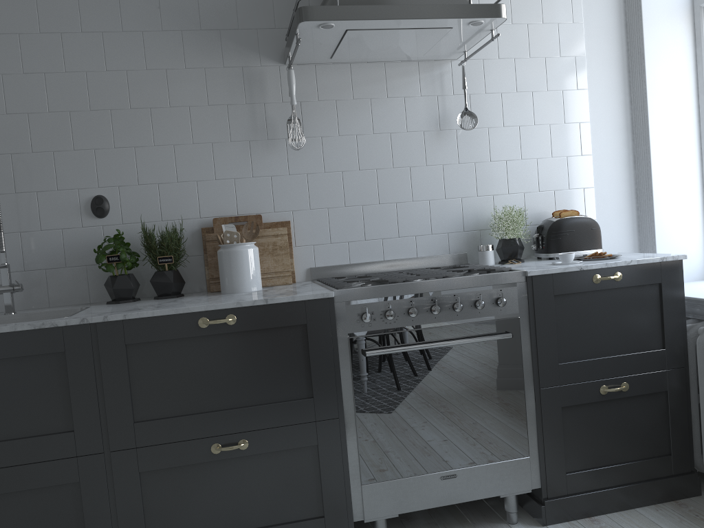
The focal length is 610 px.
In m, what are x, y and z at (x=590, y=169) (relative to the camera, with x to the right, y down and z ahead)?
(1.23, -0.49, 3.13)

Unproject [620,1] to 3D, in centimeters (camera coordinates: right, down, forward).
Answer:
(138, -135, 313)

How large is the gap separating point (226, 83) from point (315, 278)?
3.19ft

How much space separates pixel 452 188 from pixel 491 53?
0.69 meters

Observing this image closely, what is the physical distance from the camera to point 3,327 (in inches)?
80.1

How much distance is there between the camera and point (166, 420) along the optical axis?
7.07ft

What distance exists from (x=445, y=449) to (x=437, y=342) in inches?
16.8

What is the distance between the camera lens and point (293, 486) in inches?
89.1

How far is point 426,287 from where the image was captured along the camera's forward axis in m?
2.34

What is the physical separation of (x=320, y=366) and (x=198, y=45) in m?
1.54

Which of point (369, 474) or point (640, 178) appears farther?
point (640, 178)

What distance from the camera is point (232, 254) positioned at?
8.27ft

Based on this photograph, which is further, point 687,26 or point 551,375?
point 687,26

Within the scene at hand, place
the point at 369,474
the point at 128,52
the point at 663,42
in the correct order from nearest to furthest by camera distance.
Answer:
the point at 369,474 < the point at 128,52 < the point at 663,42

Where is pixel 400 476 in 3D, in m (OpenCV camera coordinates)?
(0.19, 0.81, 2.34)

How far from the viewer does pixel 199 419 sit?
2.18 m

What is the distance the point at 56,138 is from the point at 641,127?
9.20ft

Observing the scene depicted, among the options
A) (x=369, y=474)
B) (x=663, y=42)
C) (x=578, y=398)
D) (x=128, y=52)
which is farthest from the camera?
(x=663, y=42)

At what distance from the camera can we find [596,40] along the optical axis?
311cm

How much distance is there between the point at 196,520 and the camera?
7.21ft

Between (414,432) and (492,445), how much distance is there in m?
0.33

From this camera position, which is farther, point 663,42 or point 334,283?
point 663,42

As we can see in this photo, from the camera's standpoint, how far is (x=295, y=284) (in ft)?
8.90
